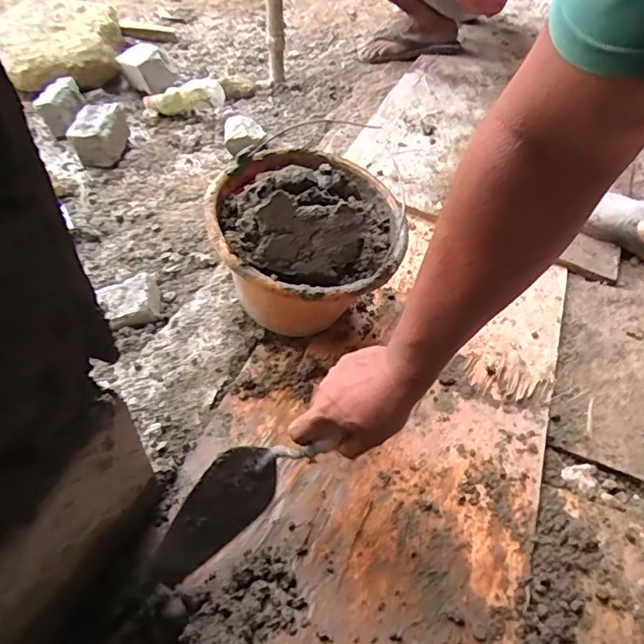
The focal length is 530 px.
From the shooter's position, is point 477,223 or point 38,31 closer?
point 477,223

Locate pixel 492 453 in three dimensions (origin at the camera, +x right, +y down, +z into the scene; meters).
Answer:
(0.208, 0.161, 0.641)

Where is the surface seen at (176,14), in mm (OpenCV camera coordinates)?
(-403, -852, 1453)

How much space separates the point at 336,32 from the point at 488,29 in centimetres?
38.2

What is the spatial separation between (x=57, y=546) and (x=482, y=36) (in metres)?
1.356

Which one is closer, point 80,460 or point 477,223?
point 477,223

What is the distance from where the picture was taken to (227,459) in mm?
511

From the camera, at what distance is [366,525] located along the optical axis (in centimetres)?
57.0

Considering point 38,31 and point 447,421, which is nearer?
point 447,421

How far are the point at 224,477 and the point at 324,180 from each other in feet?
1.181

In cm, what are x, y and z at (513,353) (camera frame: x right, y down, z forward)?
(26.7, 4.3, 73.2)

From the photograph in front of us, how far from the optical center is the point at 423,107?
1.054 meters

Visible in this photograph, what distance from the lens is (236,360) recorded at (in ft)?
2.275

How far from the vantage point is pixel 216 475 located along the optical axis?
0.507 m

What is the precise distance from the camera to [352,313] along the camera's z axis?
760 mm

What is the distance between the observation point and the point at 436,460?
2.071ft

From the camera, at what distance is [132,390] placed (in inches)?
25.82

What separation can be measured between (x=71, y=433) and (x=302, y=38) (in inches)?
49.74

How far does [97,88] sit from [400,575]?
1.171 meters

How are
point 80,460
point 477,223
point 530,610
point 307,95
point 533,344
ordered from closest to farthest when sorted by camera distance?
point 477,223
point 80,460
point 530,610
point 533,344
point 307,95

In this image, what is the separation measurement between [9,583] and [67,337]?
0.617 feet

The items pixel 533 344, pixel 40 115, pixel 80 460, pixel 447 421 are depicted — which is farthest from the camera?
pixel 40 115

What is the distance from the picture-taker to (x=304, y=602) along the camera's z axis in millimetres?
511
